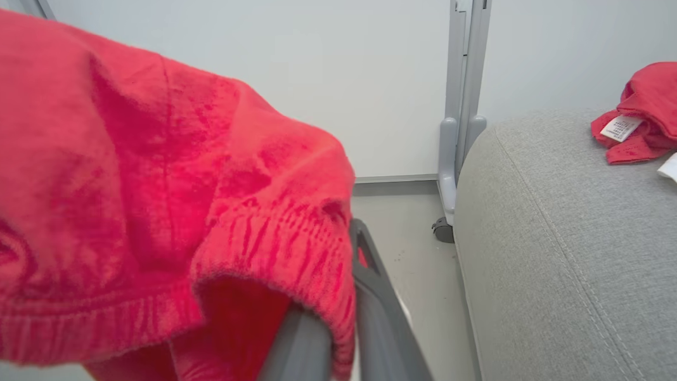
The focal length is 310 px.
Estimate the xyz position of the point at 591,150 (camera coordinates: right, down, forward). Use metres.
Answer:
(0.287, -0.045, 0.355)

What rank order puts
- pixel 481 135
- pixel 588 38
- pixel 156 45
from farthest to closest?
1. pixel 156 45
2. pixel 588 38
3. pixel 481 135

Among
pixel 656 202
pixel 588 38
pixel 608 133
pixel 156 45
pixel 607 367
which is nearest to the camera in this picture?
pixel 607 367

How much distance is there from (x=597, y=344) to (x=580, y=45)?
0.683m

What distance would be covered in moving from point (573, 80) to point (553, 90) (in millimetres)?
43

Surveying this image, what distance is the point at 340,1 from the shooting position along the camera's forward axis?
67.6 cm

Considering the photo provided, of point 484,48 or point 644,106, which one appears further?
point 484,48

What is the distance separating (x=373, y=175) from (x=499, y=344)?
2.015ft

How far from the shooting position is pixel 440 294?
630 millimetres

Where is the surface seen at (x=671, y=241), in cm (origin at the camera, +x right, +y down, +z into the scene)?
(25.9, 4.0, 23.5)

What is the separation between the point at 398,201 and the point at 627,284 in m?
0.684

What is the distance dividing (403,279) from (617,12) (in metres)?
0.688

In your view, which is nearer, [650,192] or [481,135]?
[650,192]

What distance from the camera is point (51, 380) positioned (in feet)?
1.892

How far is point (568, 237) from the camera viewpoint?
0.927 ft

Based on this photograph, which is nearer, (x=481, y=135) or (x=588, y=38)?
(x=481, y=135)

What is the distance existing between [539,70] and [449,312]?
1.828ft

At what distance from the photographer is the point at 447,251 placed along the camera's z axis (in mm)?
722

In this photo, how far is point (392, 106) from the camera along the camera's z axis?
30.84 inches

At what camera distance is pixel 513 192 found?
1.223ft

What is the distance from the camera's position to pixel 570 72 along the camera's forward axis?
685mm

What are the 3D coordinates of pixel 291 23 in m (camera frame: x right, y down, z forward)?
(-0.108, -0.376, 0.711)

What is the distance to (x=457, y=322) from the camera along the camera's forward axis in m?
0.572
